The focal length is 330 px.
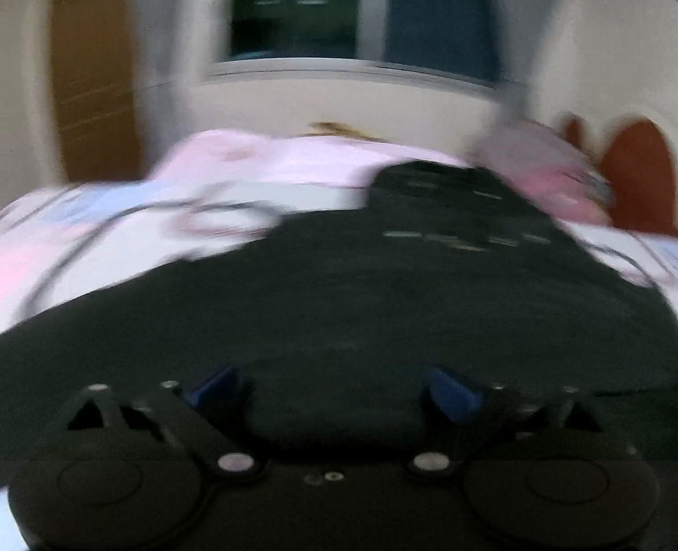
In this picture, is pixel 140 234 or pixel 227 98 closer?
pixel 140 234

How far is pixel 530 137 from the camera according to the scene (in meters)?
1.313

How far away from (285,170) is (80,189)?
41.3 cm

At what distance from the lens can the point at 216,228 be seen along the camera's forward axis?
364 millimetres

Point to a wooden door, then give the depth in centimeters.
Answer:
(92, 89), 131.4 centimeters

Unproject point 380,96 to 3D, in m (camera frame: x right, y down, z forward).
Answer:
(0.216, -0.928, 1.532)

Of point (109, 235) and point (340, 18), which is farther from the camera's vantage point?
point (340, 18)

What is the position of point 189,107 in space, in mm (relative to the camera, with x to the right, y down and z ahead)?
(-796, -914, 1495)

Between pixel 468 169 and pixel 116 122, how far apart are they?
1.906m

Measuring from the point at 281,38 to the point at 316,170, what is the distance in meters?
1.279

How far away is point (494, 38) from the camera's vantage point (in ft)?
4.353

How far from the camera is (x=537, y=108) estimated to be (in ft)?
4.804

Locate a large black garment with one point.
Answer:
(343,289)

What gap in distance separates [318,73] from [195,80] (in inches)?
25.66

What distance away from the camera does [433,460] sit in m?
0.060

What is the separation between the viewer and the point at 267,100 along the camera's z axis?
1.525 metres

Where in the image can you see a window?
(360, 26)

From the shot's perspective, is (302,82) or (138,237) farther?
(302,82)

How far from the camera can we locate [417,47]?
1.403m

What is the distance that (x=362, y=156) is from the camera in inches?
26.67
